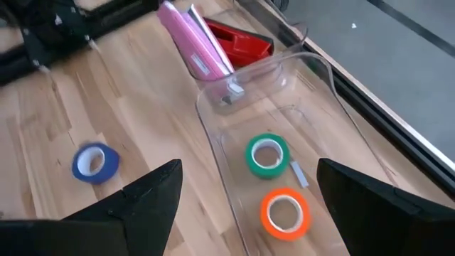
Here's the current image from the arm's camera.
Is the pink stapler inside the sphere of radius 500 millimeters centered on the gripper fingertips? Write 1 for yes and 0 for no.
1

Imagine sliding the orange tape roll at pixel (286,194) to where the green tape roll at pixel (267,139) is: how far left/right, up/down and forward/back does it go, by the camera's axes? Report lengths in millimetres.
19 millimeters to the left, 68 millimeters up, 34 millimeters forward.

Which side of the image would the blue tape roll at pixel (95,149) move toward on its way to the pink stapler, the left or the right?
Right.

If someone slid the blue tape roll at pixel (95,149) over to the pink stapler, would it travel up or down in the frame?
Up.

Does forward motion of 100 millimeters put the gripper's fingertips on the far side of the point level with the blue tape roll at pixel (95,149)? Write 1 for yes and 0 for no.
0

